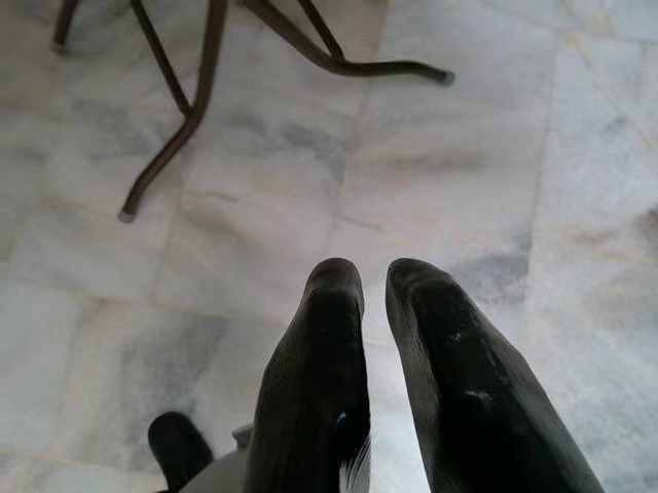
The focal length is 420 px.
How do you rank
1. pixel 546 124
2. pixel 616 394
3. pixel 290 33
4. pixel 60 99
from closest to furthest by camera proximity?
pixel 290 33 < pixel 616 394 < pixel 546 124 < pixel 60 99

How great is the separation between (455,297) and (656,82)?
0.967m

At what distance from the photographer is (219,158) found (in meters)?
0.780

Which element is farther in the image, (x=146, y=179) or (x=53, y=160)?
(x=53, y=160)

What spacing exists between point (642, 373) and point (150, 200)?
874 millimetres

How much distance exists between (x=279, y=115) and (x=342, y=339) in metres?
0.781

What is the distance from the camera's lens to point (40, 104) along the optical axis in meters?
0.868

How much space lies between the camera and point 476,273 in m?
0.691

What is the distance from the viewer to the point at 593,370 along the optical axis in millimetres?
645

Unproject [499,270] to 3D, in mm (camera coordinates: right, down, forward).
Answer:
(283, 46, 690)

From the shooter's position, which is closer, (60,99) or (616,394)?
(616,394)

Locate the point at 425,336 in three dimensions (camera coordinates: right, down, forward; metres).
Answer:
(0.016, 0.015, 0.067)

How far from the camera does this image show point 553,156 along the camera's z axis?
2.430 feet

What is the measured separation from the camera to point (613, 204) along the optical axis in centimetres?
71.1

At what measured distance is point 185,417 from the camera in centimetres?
65.7

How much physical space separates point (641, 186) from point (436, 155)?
35.5cm

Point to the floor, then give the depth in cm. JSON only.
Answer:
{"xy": [494, 154], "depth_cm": 74.6}

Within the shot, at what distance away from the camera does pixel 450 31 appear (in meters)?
0.836
